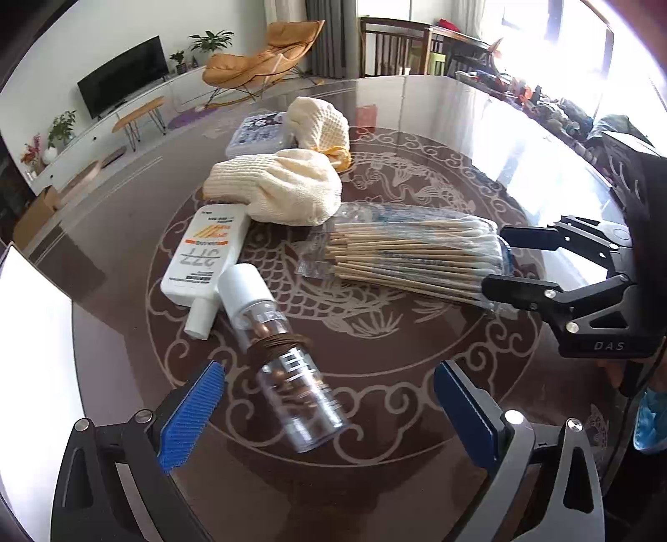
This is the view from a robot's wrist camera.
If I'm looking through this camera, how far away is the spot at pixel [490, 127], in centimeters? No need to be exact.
Around 32cm.

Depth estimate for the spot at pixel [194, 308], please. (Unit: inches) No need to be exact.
I'd estimate 6in.

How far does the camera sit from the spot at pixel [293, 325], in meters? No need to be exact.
0.16m, roughly.

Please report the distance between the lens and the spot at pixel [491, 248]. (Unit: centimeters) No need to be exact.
Maybe 15cm.

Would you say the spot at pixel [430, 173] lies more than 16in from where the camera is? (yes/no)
no

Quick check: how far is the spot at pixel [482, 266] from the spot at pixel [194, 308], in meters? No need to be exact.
approx 0.19m

